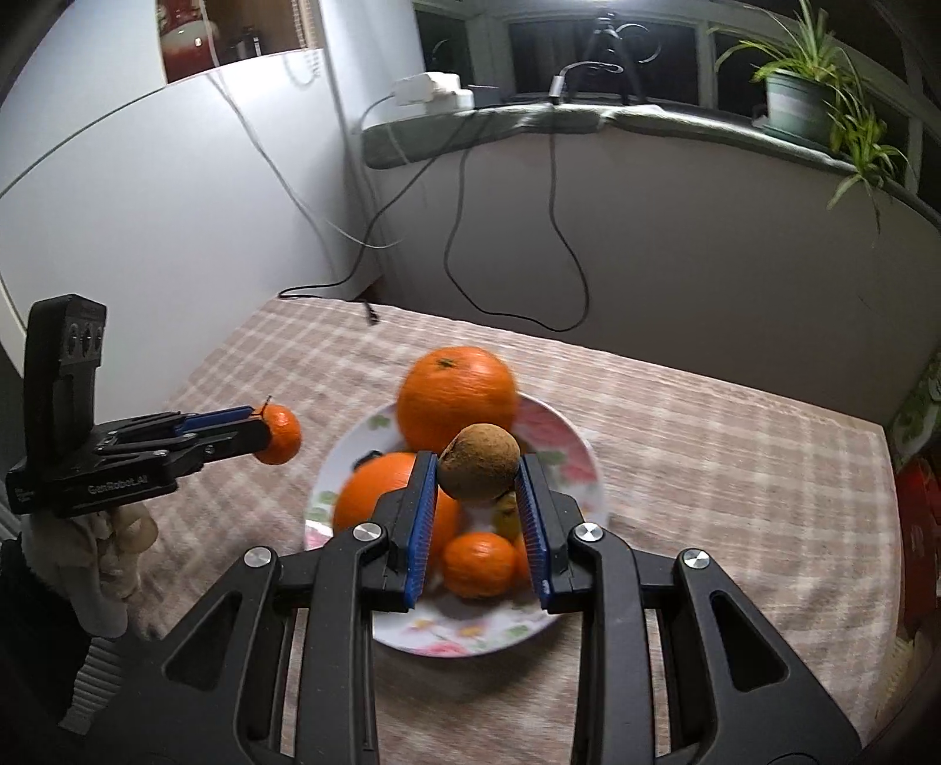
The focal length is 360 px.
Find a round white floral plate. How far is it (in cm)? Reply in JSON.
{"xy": [446, 625], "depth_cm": 15.1}
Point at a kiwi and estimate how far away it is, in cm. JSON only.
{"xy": [478, 463], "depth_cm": 10.8}
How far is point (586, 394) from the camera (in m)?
0.280
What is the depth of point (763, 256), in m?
0.373
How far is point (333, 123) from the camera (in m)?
0.520
